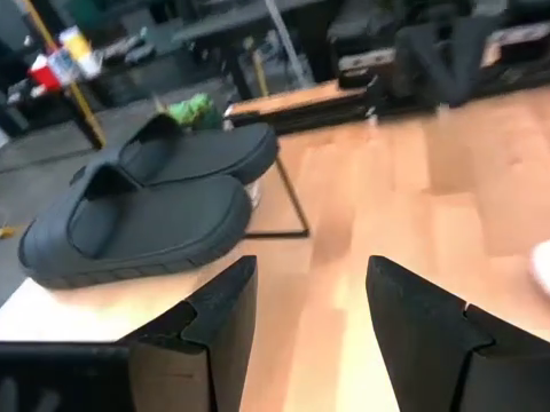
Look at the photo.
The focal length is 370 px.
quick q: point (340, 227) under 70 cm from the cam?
Yes
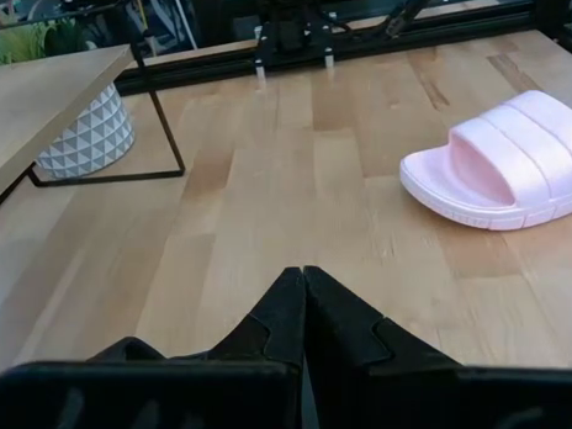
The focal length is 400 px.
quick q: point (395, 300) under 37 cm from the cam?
Yes
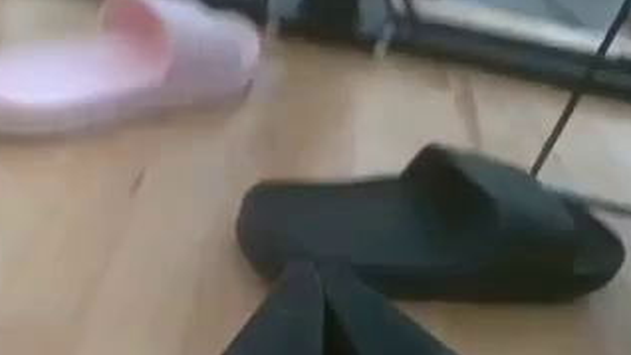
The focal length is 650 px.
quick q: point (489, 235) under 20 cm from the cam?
No
